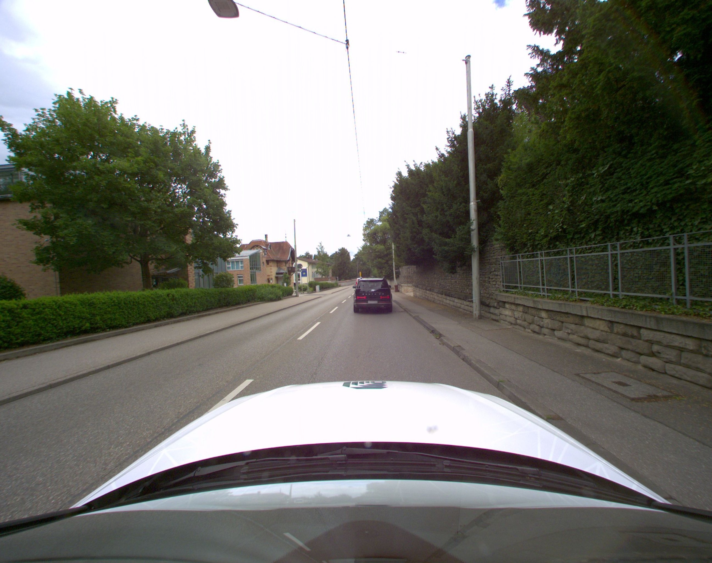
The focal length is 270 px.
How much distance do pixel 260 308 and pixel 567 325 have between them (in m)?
16.2

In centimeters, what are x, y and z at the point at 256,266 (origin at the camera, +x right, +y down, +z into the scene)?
(-1801, -233, 4610)

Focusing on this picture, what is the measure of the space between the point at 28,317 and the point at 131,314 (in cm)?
298

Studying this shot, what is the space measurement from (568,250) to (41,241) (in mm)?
22543

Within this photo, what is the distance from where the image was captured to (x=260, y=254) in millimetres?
47733

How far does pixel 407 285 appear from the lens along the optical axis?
95.5 ft

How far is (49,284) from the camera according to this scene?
14.0m

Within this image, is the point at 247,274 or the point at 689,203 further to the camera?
the point at 247,274

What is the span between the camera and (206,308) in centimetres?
1478

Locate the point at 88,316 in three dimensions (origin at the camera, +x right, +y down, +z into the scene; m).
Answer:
(-8.53, 1.12, 8.33)

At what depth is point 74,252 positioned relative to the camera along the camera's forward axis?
1235 centimetres

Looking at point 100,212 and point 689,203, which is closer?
point 689,203

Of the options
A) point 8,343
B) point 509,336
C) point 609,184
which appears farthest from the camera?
point 8,343

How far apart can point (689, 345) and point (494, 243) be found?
182 inches

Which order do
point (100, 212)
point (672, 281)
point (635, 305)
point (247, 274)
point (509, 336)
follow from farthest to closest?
point (247, 274) > point (100, 212) > point (509, 336) > point (635, 305) > point (672, 281)

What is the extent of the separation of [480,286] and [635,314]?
5.80 m

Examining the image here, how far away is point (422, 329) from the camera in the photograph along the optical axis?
830 centimetres

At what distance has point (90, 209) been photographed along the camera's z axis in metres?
12.5

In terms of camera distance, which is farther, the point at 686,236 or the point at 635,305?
the point at 635,305

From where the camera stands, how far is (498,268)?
27.0ft

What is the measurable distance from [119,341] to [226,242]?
330 inches

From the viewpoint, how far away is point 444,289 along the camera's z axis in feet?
46.0

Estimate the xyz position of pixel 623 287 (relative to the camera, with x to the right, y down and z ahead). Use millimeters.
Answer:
(4286, 115, 4345)
